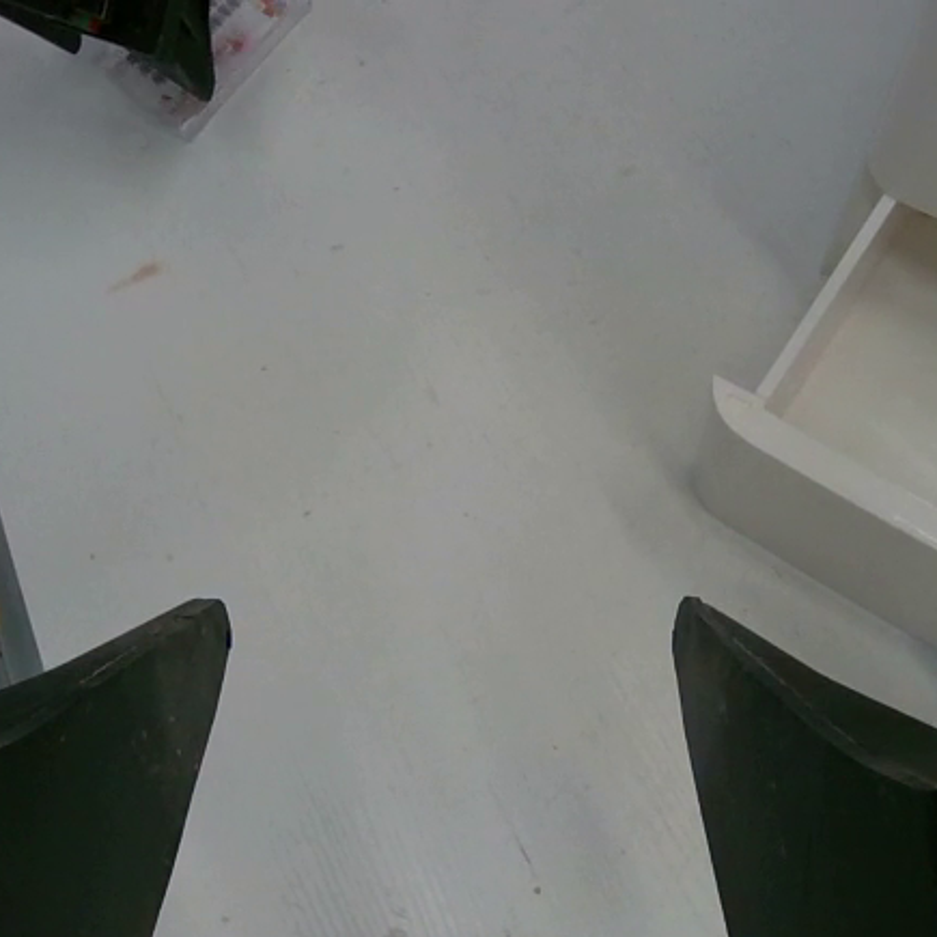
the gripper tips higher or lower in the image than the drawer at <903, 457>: Lower.
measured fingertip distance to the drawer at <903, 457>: 10.8 in.
